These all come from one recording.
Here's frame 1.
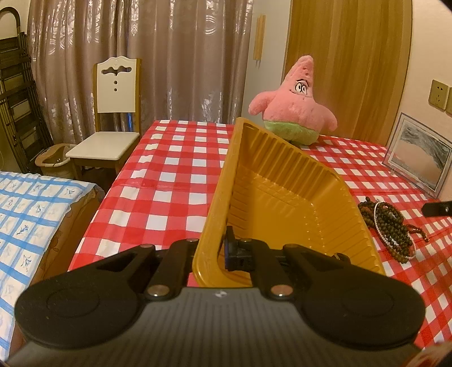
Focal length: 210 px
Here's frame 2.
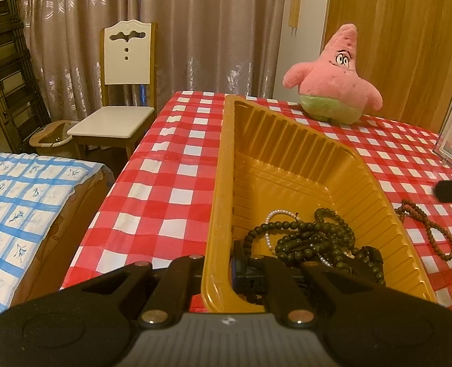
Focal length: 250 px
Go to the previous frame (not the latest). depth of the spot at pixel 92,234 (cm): 23.7
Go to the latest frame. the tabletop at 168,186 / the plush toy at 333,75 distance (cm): 41.4
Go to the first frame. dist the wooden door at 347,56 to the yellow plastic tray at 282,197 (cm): 53.6
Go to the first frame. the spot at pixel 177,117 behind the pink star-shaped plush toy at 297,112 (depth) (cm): 98.4
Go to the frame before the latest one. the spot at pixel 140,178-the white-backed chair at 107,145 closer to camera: spot at pixel 140,178
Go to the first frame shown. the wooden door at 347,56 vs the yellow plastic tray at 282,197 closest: yellow plastic tray
